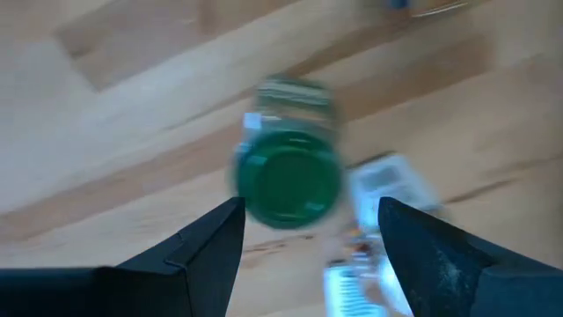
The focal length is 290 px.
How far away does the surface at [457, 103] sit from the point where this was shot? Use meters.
The surface at [457, 103] sits about 0.198m away.
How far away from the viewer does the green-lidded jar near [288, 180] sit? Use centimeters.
Around 11.1cm.
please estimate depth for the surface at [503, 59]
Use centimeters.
That's 18.4cm.
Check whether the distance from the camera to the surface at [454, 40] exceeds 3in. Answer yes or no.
Yes.
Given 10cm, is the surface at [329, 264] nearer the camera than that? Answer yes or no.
No.
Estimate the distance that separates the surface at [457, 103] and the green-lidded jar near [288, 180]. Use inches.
My estimate is 6.1in.
